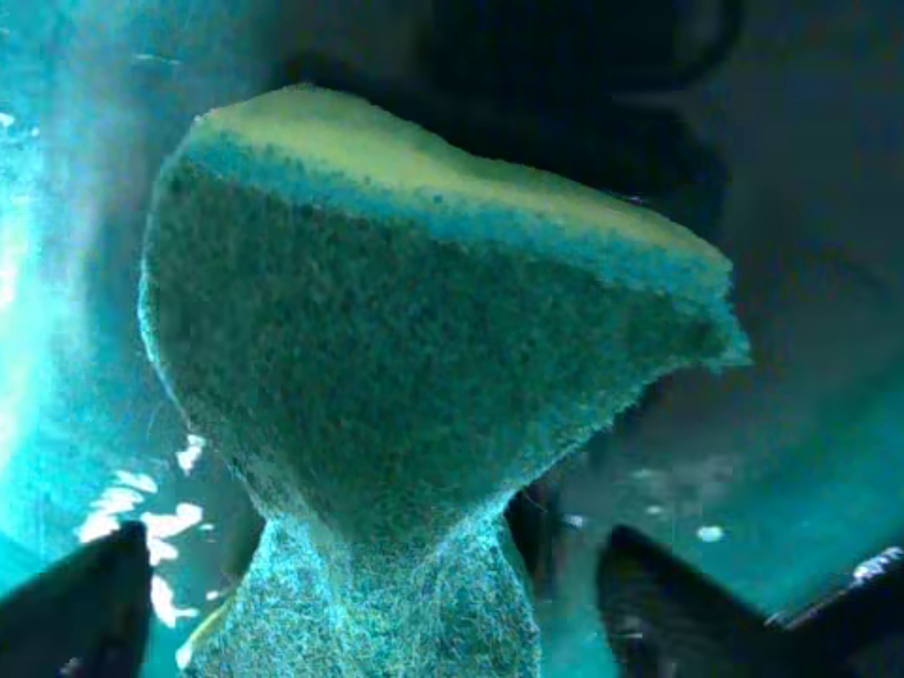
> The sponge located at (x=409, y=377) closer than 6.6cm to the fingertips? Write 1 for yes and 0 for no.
1
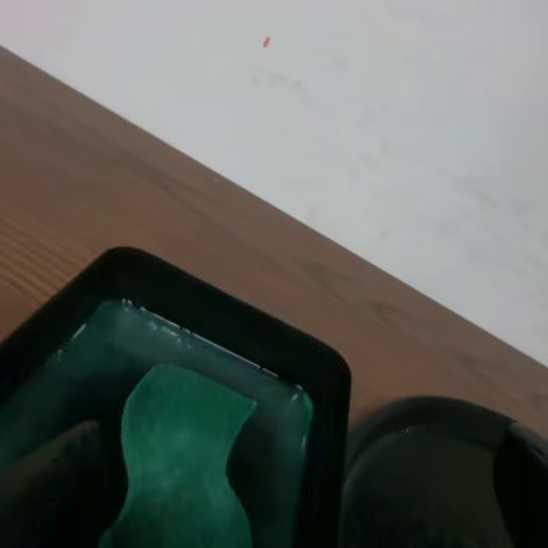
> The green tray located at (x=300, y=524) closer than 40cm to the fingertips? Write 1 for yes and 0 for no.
1
